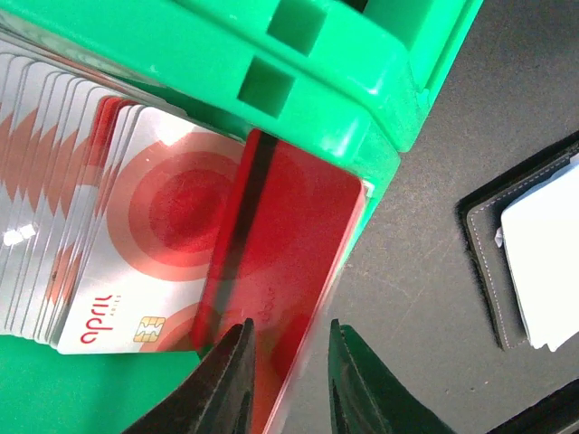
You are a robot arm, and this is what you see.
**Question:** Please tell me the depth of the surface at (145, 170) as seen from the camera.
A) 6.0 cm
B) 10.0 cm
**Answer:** B) 10.0 cm

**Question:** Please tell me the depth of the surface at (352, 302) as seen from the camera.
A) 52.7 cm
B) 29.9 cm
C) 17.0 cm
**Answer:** C) 17.0 cm

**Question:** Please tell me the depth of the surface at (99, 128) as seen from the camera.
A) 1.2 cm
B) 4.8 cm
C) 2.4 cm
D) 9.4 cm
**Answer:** D) 9.4 cm

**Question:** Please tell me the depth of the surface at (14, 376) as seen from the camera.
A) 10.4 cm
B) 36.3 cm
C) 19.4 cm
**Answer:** A) 10.4 cm

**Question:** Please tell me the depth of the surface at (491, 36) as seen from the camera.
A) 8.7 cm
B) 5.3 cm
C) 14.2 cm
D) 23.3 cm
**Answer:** C) 14.2 cm

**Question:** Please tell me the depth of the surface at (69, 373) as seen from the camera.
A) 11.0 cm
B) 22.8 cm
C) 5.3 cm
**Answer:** A) 11.0 cm

